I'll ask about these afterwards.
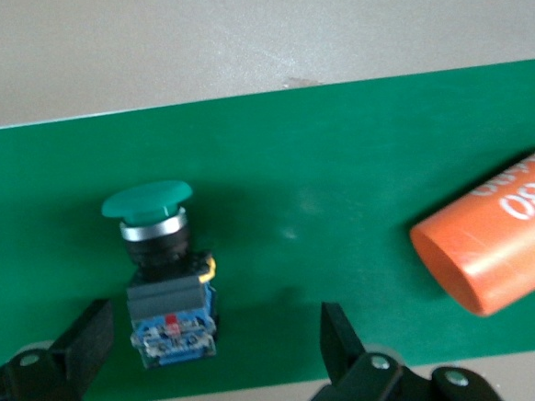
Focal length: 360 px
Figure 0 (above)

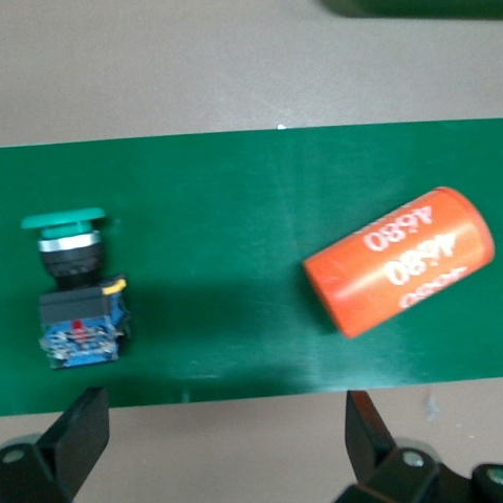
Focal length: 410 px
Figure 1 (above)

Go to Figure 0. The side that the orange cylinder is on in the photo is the right.
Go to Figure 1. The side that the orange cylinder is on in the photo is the right.
